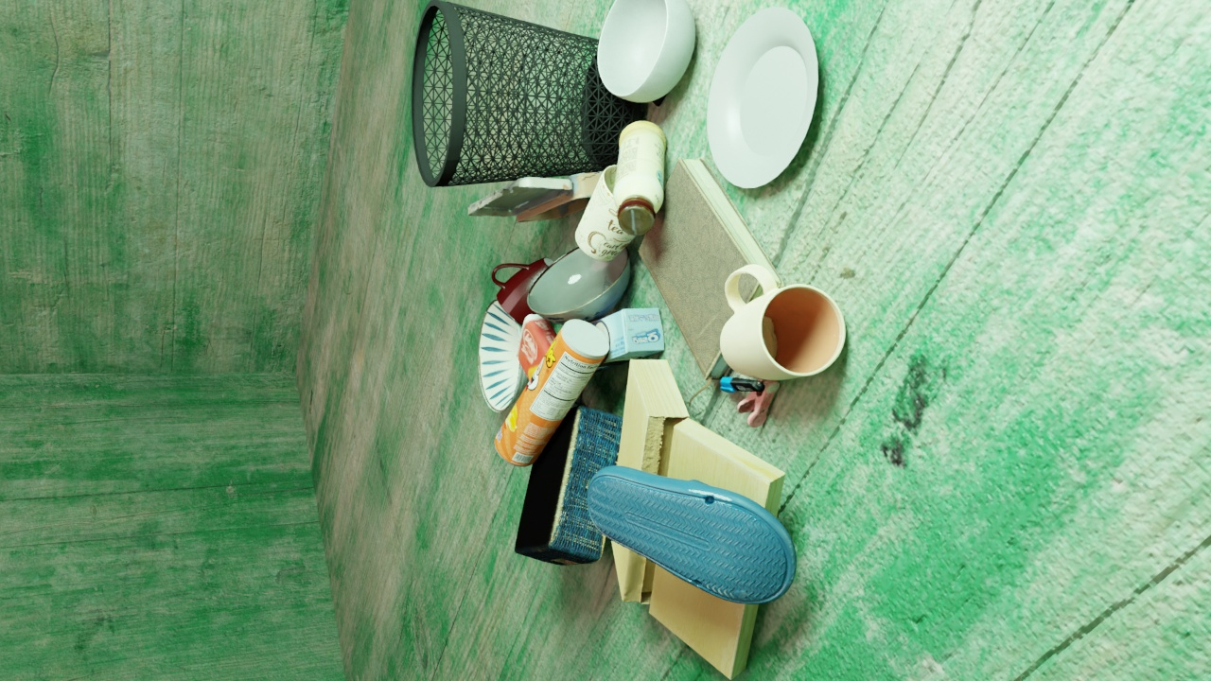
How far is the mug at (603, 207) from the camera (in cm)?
106.9
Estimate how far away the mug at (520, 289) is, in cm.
128.3
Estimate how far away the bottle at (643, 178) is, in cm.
98.6
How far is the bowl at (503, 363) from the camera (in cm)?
135.7
